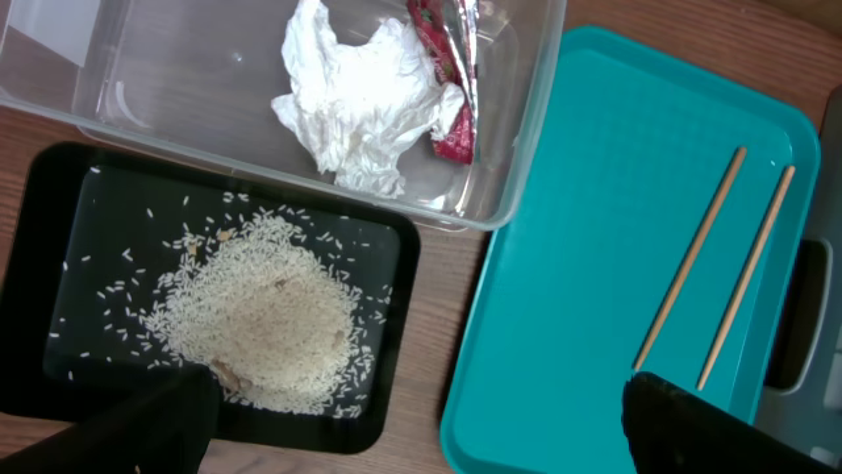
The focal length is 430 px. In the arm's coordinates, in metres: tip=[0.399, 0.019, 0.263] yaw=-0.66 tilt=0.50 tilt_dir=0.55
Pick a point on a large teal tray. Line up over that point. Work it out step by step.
Large teal tray: pixel (650, 123)
Spot straight below the gripper: (360, 280)
Error right in the image ≈ 0.270 m
Error up in the image ≈ 0.148 m
Image right, in the arm's axes = (cos(yaw), sin(yaw)) = (cos(-0.66), sin(-0.66)) = (0.790, -0.613)
Image up, in the arm's axes = (-sin(yaw), cos(yaw)) = (0.613, 0.790)
Move = error right × image right + error up × image up = 0.270 × (0.790, -0.613) + 0.148 × (0.613, 0.790) = (0.304, -0.049) m
Target = tip + move = (0.399, 0.019) + (0.304, -0.049) = (0.703, -0.030) m
Distance to move = √(0.304² + (-0.049)²) = 0.308 m
Already lined up (within 0.02 m)? 0.308 ≥ 0.02, so no
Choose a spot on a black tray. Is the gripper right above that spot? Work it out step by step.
Black tray: pixel (83, 219)
Spot straight below the gripper: (360, 280)
Error right in the image ≈ -0.209 m
Error up in the image ≈ 0.046 m
Image right, in the arm's axes = (cos(yaw), sin(yaw)) = (cos(-0.66), sin(-0.66)) = (0.790, -0.613)
Image up, in the arm's axes = (-sin(yaw), cos(yaw)) = (0.613, 0.790)
Move = error right × image right + error up × image up = -0.209 × (0.790, -0.613) + 0.046 × (0.613, 0.790) = (-0.137, 0.164) m
Target = tip + move = (0.399, 0.019) + (-0.137, 0.164) = (0.262, 0.183) m
Distance to move = √((-0.137)² + 0.164²) = 0.214 m
Lined up (within 0.02 m)? 0.214 ≥ 0.02, so no
